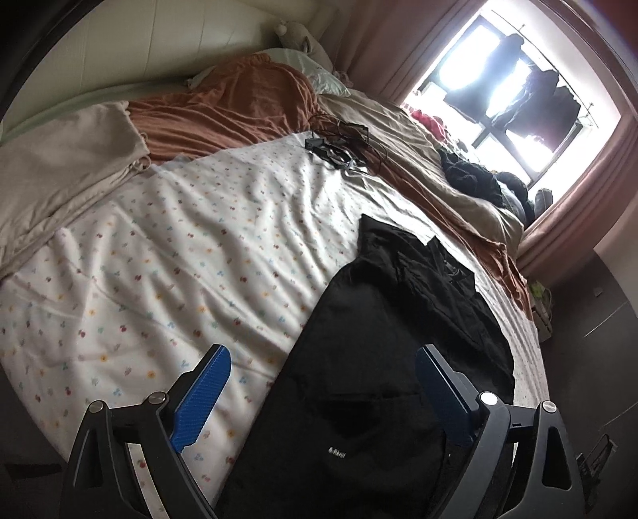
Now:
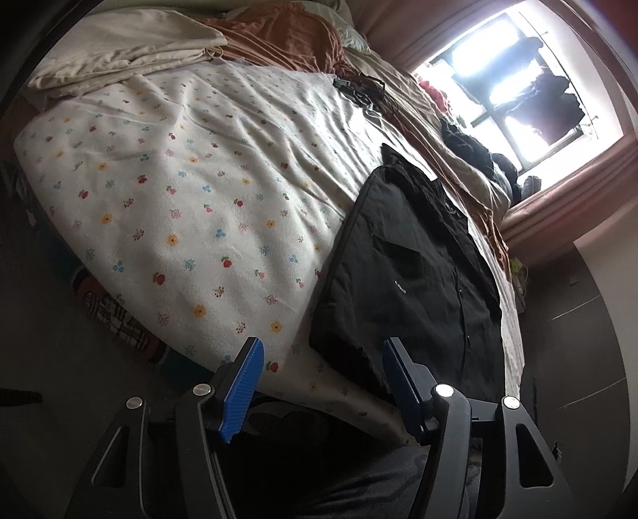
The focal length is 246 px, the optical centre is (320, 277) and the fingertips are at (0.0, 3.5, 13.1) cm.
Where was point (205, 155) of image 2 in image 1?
[114, 347]
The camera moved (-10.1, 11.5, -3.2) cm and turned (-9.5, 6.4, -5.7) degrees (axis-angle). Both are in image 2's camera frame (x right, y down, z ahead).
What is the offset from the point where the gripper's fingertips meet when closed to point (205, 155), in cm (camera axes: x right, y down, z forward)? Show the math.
In image 1: (114, 347)
Lens distortion: too large to triangulate
Depth by eye ≈ 16.1 cm
Right of the camera ≈ -9.1 cm
Down from the camera ≈ -9.6 cm
Offset = (right, down, depth) - fingertips = (-9.1, -9.6, 16.1) - (0.0, 3.5, 13.1) = (-9.1, -13.1, 3.0) cm
Between the fingers? no
